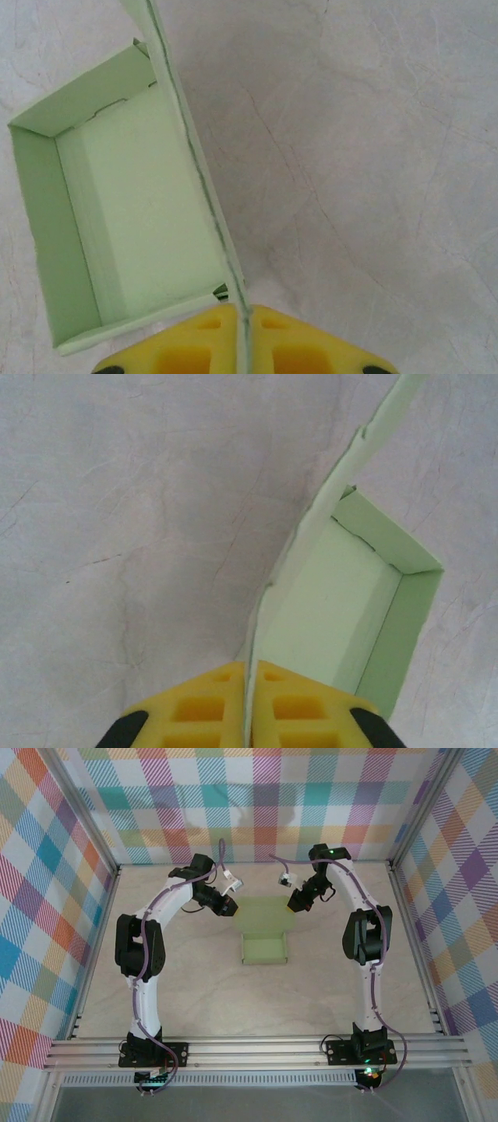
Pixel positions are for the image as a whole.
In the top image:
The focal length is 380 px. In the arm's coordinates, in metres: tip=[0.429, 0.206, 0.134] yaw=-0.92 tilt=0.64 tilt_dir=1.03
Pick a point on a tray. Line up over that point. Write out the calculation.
Tray: at (136, 213)
Spot straight below the gripper: (299, 275)
Gap right in the picture: about -0.103 m
Gap up in the picture: about 0.036 m
Picture right, in the arm's axes = (cos(yaw), sin(yaw)) = (cos(-0.92), sin(-0.92)) = (0.606, -0.796)
Picture up, in the arm's axes = (-sin(yaw), cos(yaw)) = (0.796, 0.606)
Move = gap right * picture right + gap up * picture up = -0.103 * (0.606, -0.796) + 0.036 * (0.796, 0.606) = (-0.034, 0.104) m
Goal = tip + move = (0.429, 0.206) + (-0.034, 0.104) = (0.395, 0.310) m
Distance to move = sqrt((-0.034)^2 + 0.104^2) = 0.109 m
Lined up before moving (within 0.02 m)? 0.109 >= 0.02, so no
